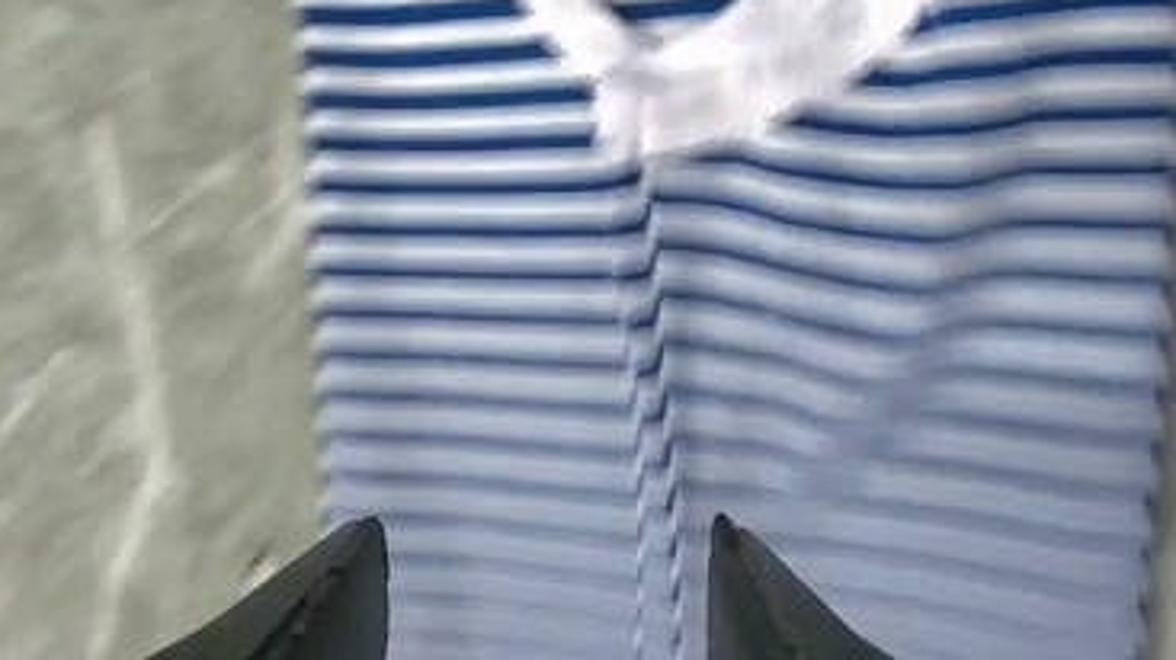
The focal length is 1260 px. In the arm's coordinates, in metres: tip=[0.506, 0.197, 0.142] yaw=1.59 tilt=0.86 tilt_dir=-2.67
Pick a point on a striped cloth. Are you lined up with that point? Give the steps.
Striped cloth: at (741, 20)
Spot straight below the gripper: (839, 420)
Gap right in the picture ~ -0.020 m
Gap up in the picture ~ 0.080 m
Picture right, in the arm's axes = (cos(yaw), sin(yaw)) = (cos(1.59), sin(1.59)) = (-0.019, 1.000)
Picture up, in the arm's axes = (-sin(yaw), cos(yaw)) = (-1.000, -0.019)
Move = gap right * picture right + gap up * picture up = -0.020 * (-0.019, 1.000) + 0.080 * (-1.000, -0.019) = (-0.080, -0.022) m
Target = tip + move = (0.506, 0.197) + (-0.080, -0.022) = (0.426, 0.175) m
Length of the move = sqrt((-0.080)**2 + (-0.022)**2) = 0.083 m
Lined up (within 0.02 m)? 0.083 >= 0.02, so no
